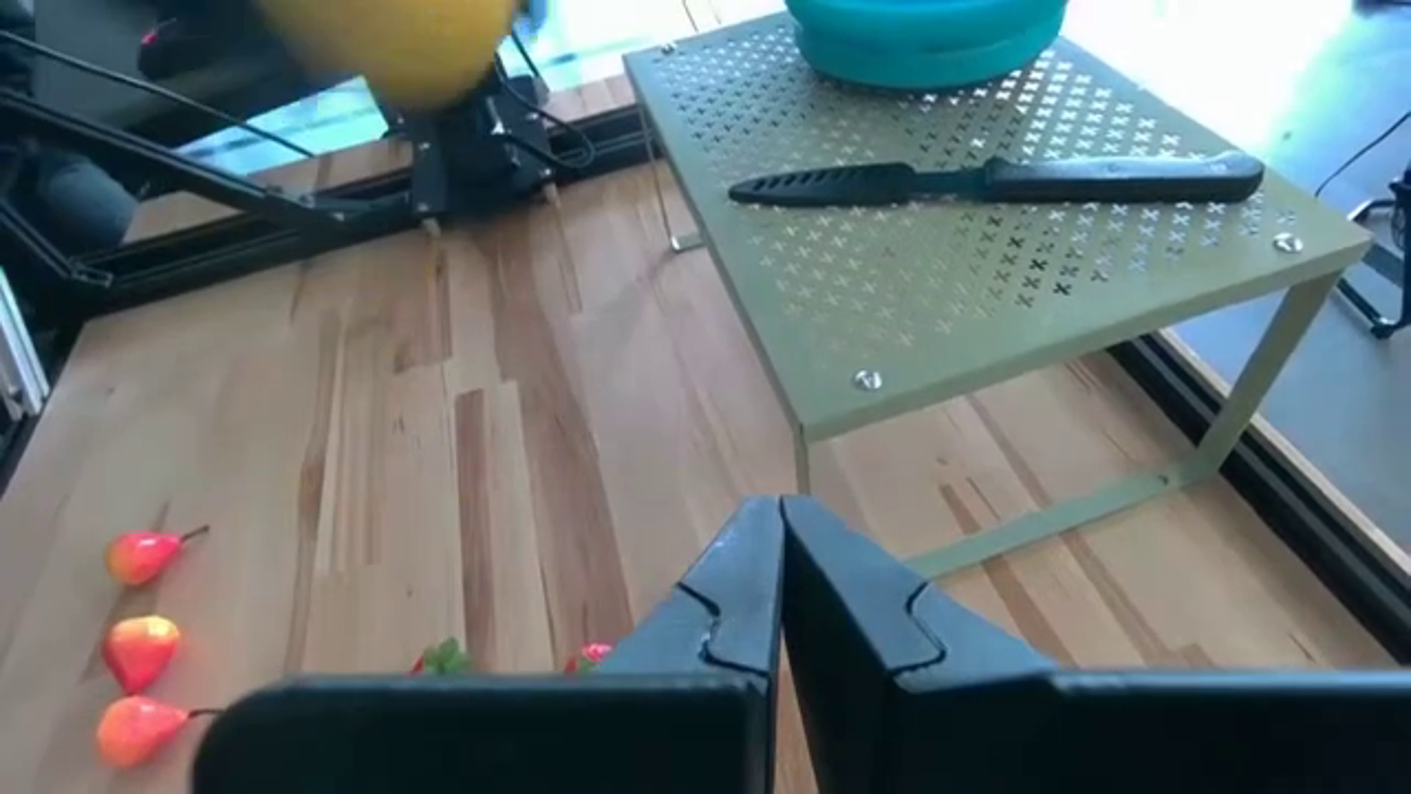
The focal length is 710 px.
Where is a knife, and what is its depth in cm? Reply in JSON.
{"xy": [1125, 179], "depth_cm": 29.4}
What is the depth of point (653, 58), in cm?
44.2
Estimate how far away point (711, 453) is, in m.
0.429
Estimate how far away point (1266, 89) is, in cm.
202.3
